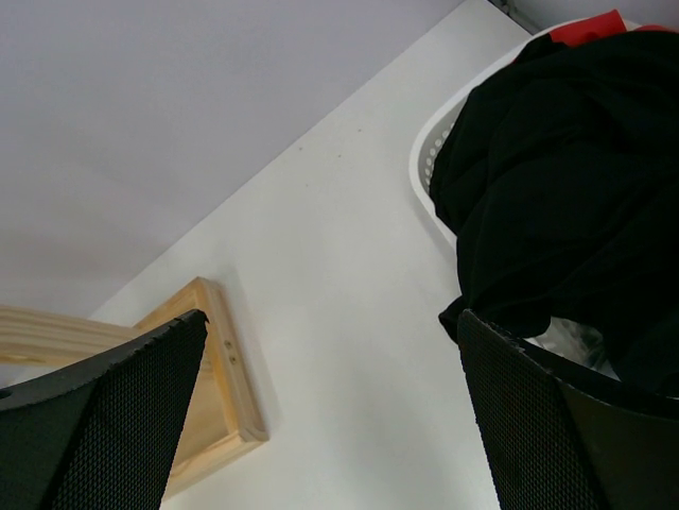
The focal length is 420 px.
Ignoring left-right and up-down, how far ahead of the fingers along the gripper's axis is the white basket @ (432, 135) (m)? 0.296
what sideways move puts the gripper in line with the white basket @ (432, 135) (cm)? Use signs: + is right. 10.2
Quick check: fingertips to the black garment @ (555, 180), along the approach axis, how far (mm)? 142
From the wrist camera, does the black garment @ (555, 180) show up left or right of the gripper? right
